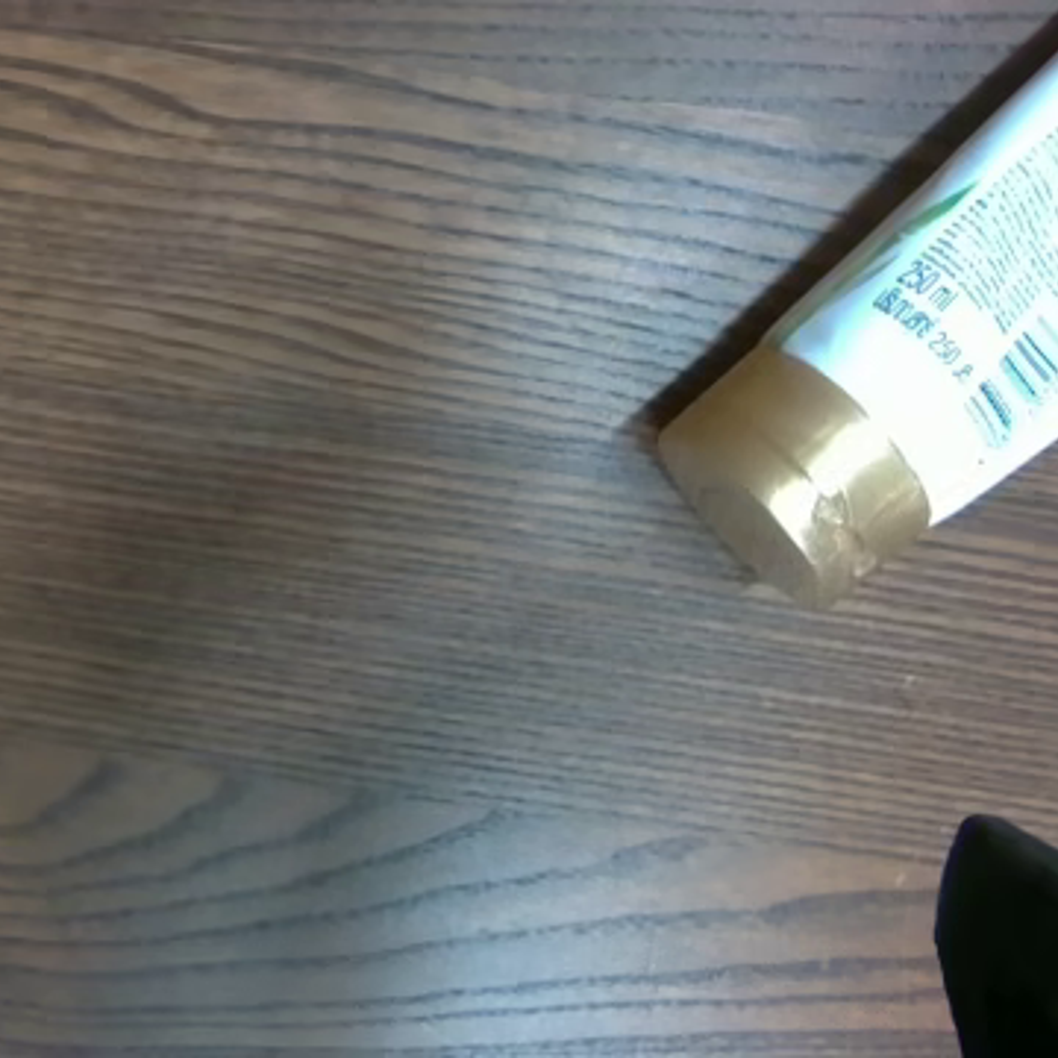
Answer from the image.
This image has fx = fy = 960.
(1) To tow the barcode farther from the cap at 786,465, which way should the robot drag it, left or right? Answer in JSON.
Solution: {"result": "right"}
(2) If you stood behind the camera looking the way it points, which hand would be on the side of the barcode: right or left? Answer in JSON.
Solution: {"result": "right"}
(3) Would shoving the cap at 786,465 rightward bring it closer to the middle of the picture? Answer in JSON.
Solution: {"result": "no"}
